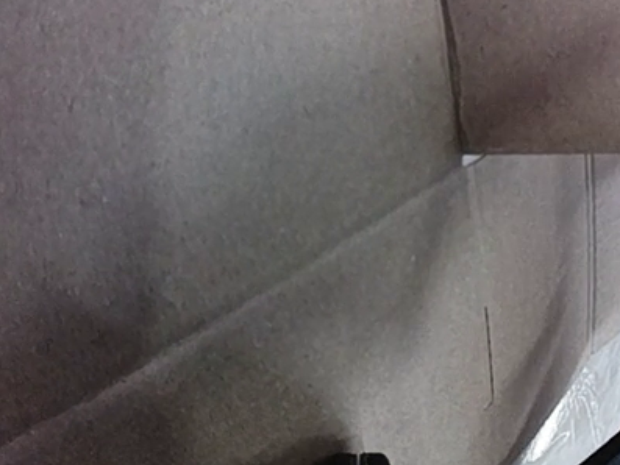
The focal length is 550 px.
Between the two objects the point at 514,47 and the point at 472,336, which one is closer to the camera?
the point at 514,47

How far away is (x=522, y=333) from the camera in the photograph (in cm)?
13.9

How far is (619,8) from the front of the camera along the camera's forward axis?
77 millimetres

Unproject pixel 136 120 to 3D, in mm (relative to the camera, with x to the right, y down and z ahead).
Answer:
(-20, -13, 62)

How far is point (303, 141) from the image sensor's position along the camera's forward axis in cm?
7.9

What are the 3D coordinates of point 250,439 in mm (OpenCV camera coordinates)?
(-10, 32, 82)

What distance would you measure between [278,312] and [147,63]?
0.04 meters

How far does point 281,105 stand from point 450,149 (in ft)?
0.14

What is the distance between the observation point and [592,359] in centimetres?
18.9

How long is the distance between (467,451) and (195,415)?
86mm

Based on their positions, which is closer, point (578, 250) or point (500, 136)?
point (500, 136)

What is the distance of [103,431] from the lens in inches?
2.58

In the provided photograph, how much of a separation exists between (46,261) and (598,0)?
91 millimetres

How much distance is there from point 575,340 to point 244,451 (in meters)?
0.13

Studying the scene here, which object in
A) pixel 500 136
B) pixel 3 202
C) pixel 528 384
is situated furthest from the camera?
pixel 528 384

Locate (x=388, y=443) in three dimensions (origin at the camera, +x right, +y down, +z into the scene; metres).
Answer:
(0.016, 0.044, 0.107)

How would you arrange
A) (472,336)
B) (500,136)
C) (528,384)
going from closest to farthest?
(500,136) → (472,336) → (528,384)

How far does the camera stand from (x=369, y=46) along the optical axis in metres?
0.08

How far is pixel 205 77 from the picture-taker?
67mm

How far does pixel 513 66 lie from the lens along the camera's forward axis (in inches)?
3.64

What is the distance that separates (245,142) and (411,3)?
0.04m

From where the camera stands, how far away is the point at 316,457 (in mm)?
93

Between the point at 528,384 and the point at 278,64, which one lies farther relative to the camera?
the point at 528,384
